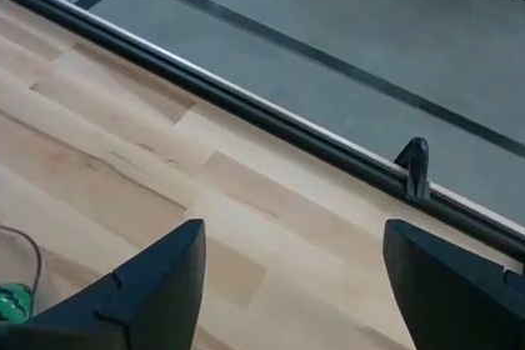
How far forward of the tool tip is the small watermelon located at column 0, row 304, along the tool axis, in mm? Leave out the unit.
127
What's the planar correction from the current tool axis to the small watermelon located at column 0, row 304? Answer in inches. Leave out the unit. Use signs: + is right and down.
-7.5, 5.1
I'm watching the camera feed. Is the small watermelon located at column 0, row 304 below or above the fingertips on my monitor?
below
